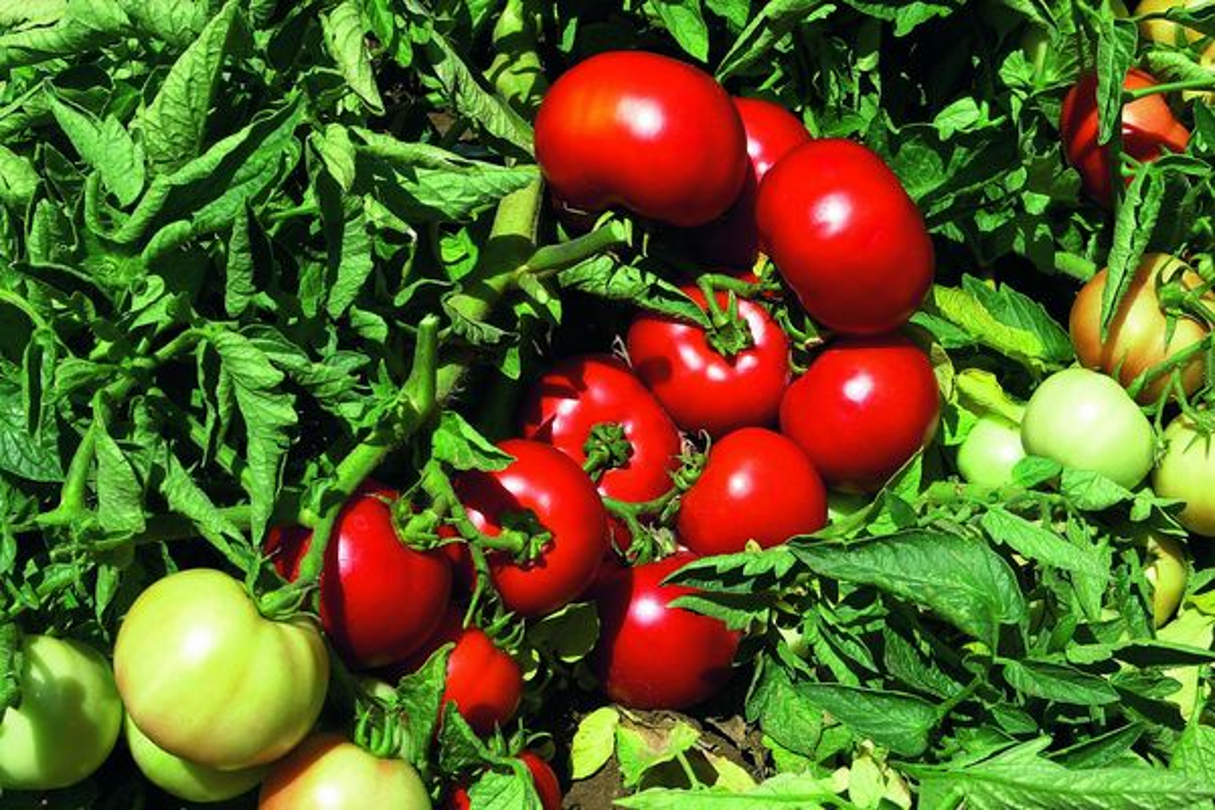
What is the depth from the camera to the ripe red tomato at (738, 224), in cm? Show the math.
Edge pixels: (777, 103), (724, 267)
Physical span across the view ~ 7.1 cm
Span in the image = sqrt((777 - 724)**2 + (267 - 103)**2) = 172 px
Focal length ~ 2180 px
Distance from the camera = focal length * physical span / span in the image = 2180 * 7.1 / 172 = 90.0 cm
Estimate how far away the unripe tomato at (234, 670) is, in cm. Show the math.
Edge pixels: (113, 670), (329, 670)
Physical span across the view ~ 7.2 cm
Span in the image = 329 - 113 = 216 px
Distance from the camera = focal length * physical span / span in the image = 2180 * 7.2 / 216 = 72.7 cm
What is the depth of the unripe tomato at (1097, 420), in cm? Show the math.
Edge pixels: (1025, 406), (1156, 451)
Physical span across the view ~ 5.5 cm
Span in the image = sqrt((1156 - 1025)**2 + (451 - 406)**2) = 139 px
Distance from the camera = focal length * physical span / span in the image = 2180 * 5.5 / 139 = 86.3 cm
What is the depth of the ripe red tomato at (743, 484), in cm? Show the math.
Edge pixels: (679, 504), (827, 504)
Physical span across the view ~ 5.9 cm
Span in the image = 827 - 679 = 148 px
Distance from the camera = focal length * physical span / span in the image = 2180 * 5.9 / 148 = 86.9 cm
